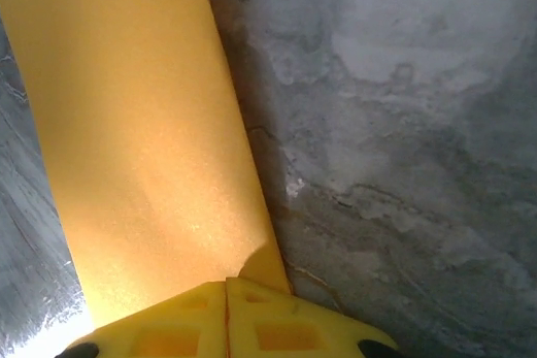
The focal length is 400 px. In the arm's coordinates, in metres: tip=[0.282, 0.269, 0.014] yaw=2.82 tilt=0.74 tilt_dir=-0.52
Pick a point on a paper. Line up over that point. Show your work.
Paper: pixel (132, 104)
Where the gripper would land: (232, 295)
Error right in the image ≈ -0.029 m
Error up in the image ≈ 0.043 m
Image right, in the arm's axes = (cos(yaw), sin(yaw)) = (cos(2.82), sin(2.82)) = (-0.949, 0.316)
Image up, in the arm's axes = (-sin(yaw), cos(yaw)) = (-0.316, -0.949)
Move = error right × image right + error up × image up = -0.029 × (-0.949, 0.316) + 0.043 × (-0.316, -0.949) = (0.014, -0.050) m
Target = tip + move = (0.282, 0.269) + (0.014, -0.050) = (0.296, 0.219) m
Length of the move = √(0.014² + (-0.050)²) = 0.052 m
Already lined up (within 0.02 m)? 0.052 ≥ 0.02, so no
